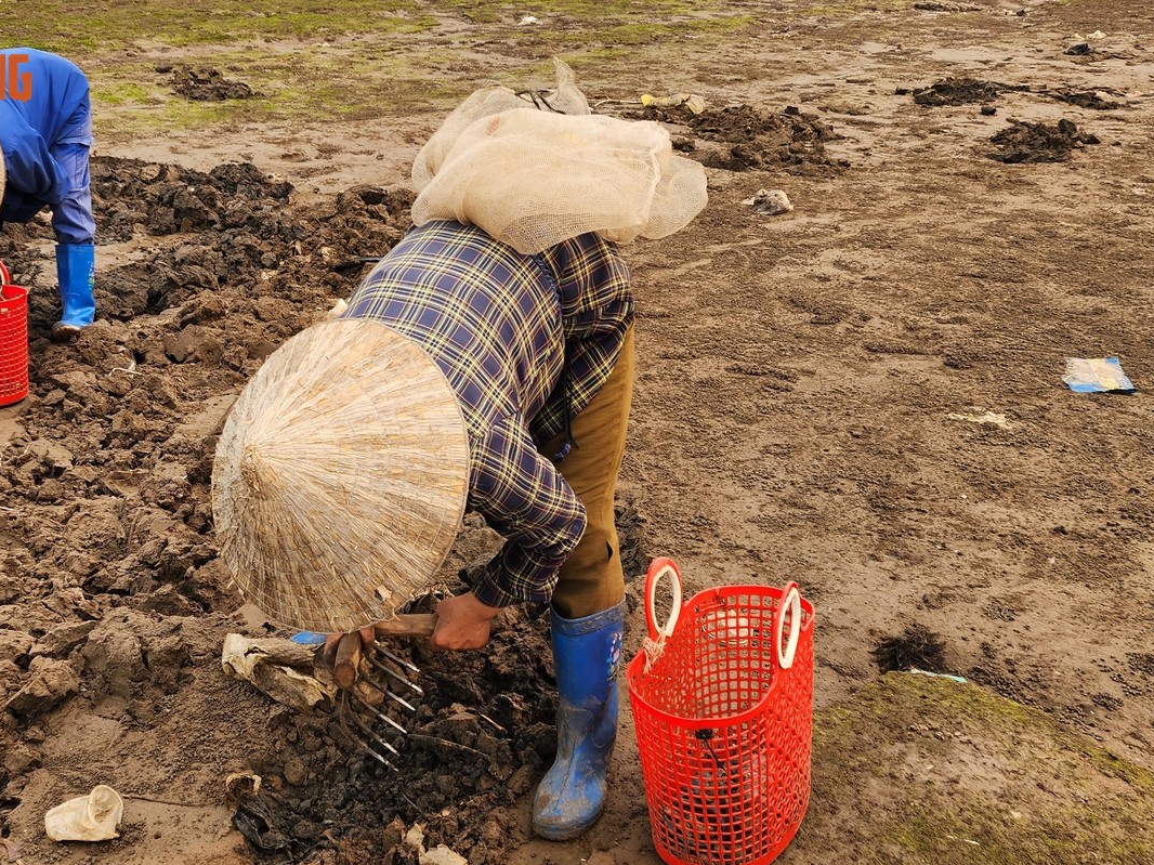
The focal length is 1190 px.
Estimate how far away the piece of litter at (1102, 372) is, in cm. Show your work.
Edge pixels: (1062, 380), (1129, 379)
True size ≈ 25.7 cm
Size in the image = √((1129 − 1062)² + (380 − 379)²) = 67 px
Distance = focal length × true size / size in the image = 1190 × 25.7 / 67 = 456.5 cm
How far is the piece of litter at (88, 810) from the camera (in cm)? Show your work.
Edge pixels: (45, 813), (123, 813)
True size ≈ 17.3 cm
Size in the image = 123 − 45 = 78 px
Distance = focal length × true size / size in the image = 1190 × 17.3 / 78 = 263.9 cm
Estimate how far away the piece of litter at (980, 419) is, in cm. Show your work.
Edge pixels: (948, 414), (1013, 428)
True size ≈ 24.5 cm
Size in the image = √((1013 − 948)² + (428 − 414)²) = 66 px
Distance = focal length × true size / size in the image = 1190 × 24.5 / 66 = 441.7 cm
